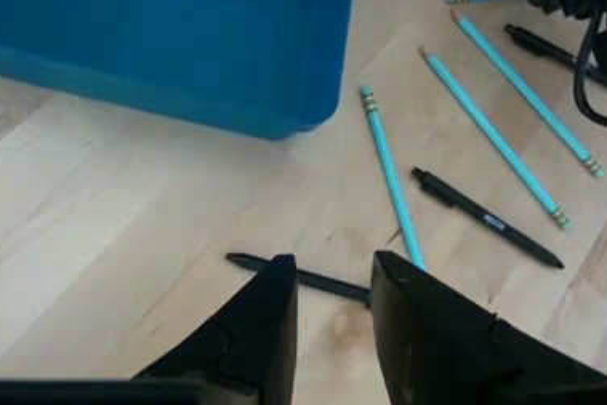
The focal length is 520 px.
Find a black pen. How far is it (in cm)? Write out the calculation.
Location: (450, 197)
Edges: (411, 172), (559, 268)
Span in pixels = sqrt((559 - 411)^2 + (268 - 172)^2) = 176 px
Real span ≈ 14.2 cm
Depth = focal length * real span / span in pixels = 520 * 14.2 / 176 = 42.0 cm
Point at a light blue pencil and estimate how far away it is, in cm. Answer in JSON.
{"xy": [364, 88], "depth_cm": 39.5}
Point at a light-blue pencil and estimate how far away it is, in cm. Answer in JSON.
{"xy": [460, 20], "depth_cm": 43.0}
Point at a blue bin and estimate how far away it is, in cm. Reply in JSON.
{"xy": [159, 4], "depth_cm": 36.9}
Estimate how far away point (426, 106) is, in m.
0.409
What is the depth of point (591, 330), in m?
0.407
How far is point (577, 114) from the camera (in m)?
0.444
